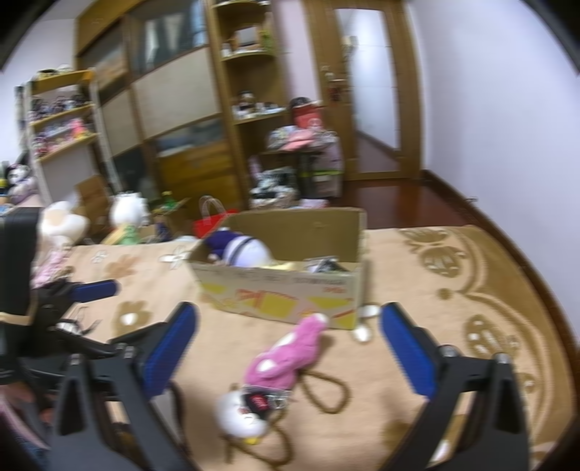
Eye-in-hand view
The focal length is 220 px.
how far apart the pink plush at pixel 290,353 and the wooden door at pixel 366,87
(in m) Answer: 2.02 m
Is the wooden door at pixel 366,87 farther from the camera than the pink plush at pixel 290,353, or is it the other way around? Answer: the wooden door
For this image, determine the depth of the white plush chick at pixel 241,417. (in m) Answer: 0.18 m
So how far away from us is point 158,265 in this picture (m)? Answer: 0.50 m
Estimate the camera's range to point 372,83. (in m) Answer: 1.46 m
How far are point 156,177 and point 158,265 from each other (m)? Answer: 1.26 m
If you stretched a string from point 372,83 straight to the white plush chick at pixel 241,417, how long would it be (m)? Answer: 2.12 m
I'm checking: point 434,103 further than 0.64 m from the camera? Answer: yes
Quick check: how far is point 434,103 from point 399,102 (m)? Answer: 0.32 m
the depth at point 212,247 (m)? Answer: 0.33 m
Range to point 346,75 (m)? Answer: 1.43 m
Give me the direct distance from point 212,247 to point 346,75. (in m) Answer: 1.85 m
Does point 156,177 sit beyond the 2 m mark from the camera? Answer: no
